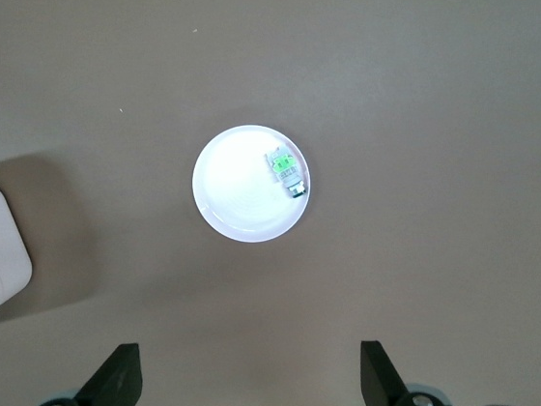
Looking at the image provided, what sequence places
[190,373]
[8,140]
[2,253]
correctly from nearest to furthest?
[2,253]
[8,140]
[190,373]

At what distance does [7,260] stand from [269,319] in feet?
1.367

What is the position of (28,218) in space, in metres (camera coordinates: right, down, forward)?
(-0.399, 0.026, 0.617)

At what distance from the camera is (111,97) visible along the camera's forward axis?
0.585m

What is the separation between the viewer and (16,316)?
645 millimetres

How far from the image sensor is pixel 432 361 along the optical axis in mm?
650

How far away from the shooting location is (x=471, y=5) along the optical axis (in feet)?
1.824

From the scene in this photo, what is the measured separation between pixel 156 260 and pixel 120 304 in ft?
0.337

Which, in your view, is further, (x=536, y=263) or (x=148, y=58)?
(x=536, y=263)

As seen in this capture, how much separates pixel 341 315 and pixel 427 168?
28.4cm

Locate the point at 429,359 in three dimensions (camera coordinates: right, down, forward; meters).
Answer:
(0.282, 0.277, 0.649)

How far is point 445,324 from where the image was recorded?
2.094 feet

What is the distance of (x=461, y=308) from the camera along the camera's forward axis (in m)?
0.633

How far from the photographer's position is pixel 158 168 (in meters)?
0.602

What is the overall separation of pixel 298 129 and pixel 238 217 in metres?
0.170

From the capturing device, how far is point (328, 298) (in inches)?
24.92

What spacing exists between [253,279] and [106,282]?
25.0 centimetres

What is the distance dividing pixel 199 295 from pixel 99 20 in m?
0.457

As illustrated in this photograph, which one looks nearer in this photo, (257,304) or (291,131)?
(291,131)

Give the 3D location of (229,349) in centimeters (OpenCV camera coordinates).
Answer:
(-7.2, 25.8, 65.0)

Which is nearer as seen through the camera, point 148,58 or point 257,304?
point 148,58

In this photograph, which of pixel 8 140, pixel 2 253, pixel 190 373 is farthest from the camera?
pixel 190 373

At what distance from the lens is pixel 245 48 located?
0.571 m
